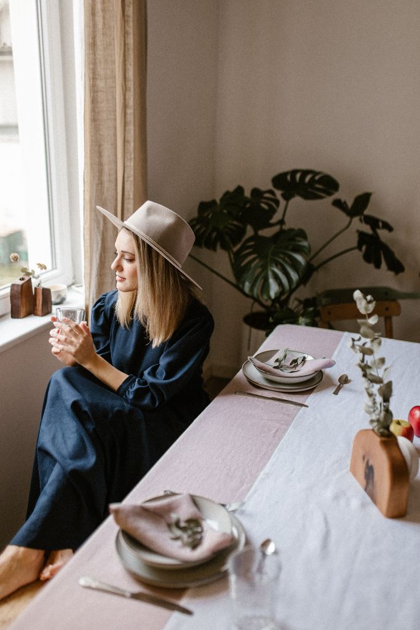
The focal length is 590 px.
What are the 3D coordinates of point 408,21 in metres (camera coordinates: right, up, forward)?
(0.95, 1.40, 2.82)

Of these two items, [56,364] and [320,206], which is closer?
[56,364]

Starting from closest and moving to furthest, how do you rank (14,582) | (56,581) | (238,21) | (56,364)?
1. (56,581)
2. (14,582)
3. (56,364)
4. (238,21)

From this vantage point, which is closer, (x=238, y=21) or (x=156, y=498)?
(x=156, y=498)

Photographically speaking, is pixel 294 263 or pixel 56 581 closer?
pixel 56 581

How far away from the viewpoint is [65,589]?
85cm

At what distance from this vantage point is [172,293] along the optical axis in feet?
5.51

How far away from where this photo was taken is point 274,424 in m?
1.38

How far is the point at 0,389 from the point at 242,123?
2.05 m

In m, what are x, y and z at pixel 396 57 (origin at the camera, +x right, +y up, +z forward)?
(0.91, 1.26, 2.89)

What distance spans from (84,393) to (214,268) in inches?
77.3

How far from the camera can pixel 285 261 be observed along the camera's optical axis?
2.57m

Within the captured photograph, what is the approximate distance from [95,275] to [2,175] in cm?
52

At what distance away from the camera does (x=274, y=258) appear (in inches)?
102

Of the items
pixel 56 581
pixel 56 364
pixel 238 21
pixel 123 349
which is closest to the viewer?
pixel 56 581

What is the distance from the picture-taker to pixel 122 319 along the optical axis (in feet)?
5.88

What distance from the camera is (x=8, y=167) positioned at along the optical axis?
220cm

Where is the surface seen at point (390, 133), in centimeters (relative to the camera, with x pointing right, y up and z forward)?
(92, 92, 301)

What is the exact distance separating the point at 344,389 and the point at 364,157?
6.16 feet

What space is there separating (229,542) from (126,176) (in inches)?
63.0

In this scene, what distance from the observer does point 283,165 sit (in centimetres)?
322

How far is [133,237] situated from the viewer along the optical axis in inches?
65.3

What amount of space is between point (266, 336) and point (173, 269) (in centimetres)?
134
